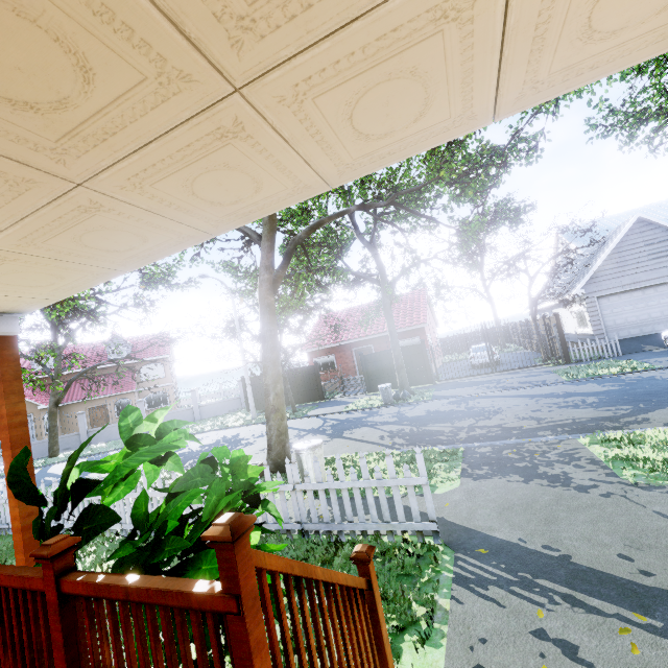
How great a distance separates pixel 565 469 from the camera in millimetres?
5660

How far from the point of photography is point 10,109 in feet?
3.98

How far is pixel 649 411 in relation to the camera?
7906mm

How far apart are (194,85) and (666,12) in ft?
6.32

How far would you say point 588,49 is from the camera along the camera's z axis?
4.86 feet

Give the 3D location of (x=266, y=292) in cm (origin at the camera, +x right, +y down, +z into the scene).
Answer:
(-182, -111, 901)

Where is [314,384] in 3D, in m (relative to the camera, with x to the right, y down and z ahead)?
(-1.27, 3.33, 22.00)

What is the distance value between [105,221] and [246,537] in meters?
2.00

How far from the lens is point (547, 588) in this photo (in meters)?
3.16

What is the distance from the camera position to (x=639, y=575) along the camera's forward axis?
3111 millimetres

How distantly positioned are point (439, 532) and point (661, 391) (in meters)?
9.08

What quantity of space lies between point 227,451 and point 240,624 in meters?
2.15

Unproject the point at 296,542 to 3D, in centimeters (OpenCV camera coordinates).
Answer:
(-54, 304, 488)

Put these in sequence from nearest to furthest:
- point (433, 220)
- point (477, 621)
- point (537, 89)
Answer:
point (537, 89), point (477, 621), point (433, 220)

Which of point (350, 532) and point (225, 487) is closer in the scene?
point (225, 487)

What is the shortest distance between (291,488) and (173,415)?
2411 cm

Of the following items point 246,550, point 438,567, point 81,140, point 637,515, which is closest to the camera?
point 246,550

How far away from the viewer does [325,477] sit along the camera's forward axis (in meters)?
7.03

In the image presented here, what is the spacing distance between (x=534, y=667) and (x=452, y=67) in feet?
12.5

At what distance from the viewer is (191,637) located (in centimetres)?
240

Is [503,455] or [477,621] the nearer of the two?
[477,621]

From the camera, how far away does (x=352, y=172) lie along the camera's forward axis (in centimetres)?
209

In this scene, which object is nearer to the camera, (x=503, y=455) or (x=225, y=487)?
(x=225, y=487)
